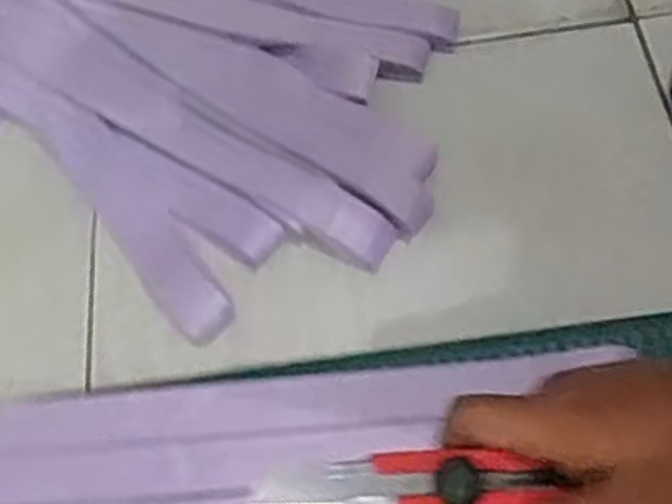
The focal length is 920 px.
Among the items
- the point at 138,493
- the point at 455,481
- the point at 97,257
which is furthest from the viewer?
the point at 97,257

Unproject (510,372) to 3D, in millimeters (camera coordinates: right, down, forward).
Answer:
(101, 67, 541)

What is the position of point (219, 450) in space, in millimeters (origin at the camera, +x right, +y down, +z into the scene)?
(-65, 110, 539)

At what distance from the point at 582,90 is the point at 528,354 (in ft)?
0.677

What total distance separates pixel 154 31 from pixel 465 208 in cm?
24.5

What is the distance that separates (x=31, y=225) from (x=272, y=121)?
17.1 cm

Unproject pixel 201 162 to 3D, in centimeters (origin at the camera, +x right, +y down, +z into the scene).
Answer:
(-8.9, -6.0, 61.0)

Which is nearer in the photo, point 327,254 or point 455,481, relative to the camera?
point 455,481

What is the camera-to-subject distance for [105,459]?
0.541 m

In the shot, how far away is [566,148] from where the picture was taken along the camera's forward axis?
24.46 inches

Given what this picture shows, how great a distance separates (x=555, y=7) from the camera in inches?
26.18

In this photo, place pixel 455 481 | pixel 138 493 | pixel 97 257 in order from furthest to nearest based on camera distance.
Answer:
pixel 97 257
pixel 138 493
pixel 455 481

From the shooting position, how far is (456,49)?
2.133 ft

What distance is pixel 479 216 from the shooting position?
600 millimetres

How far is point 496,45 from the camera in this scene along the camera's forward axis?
65.6 cm

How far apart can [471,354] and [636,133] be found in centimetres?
19.7

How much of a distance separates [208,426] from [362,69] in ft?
0.839

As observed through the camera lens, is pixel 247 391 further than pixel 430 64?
No

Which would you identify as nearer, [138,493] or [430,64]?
[138,493]

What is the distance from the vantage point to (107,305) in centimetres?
58.4

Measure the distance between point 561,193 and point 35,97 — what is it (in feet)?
1.197

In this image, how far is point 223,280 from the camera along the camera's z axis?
584 mm

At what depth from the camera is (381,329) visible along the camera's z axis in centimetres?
57.0
